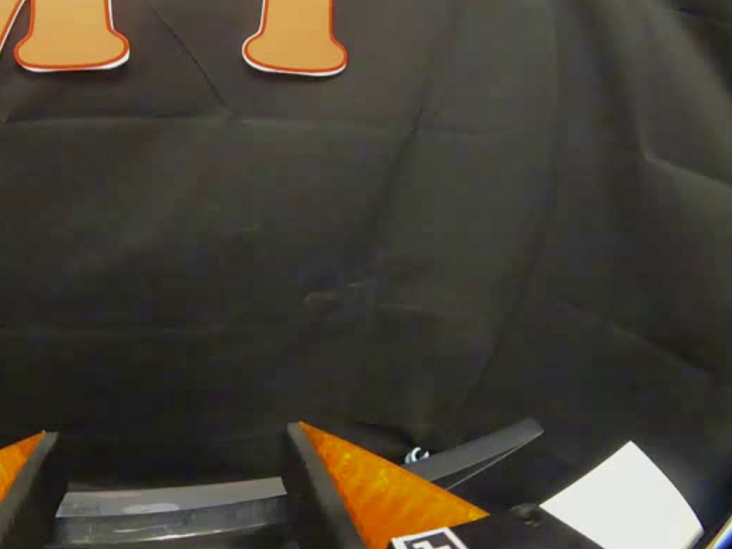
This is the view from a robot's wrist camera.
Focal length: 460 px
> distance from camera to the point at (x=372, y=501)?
11.1 cm
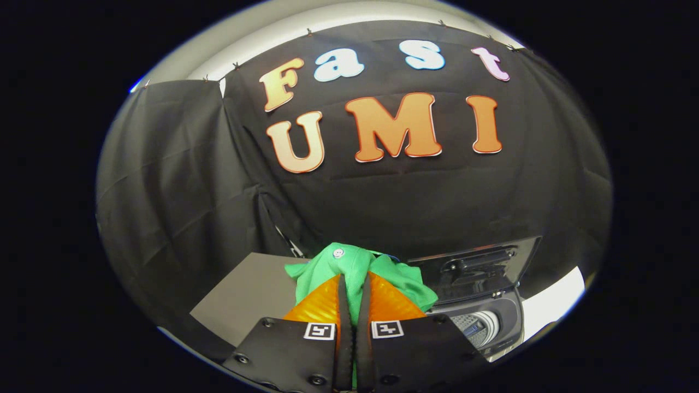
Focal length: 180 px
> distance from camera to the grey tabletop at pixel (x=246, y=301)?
28.5 cm
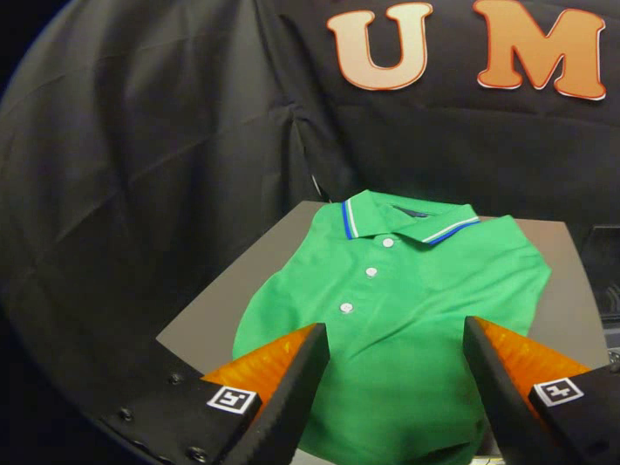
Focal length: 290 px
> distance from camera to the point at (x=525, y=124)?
59.3 cm
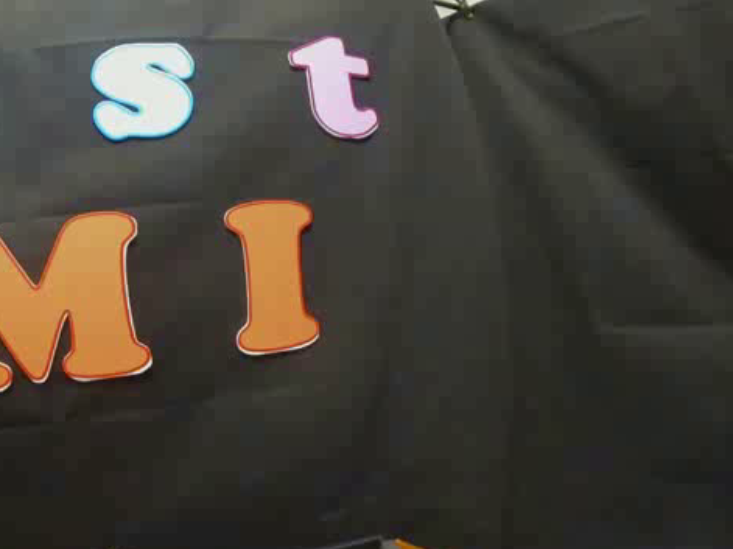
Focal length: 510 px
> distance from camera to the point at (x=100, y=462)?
79.2 cm
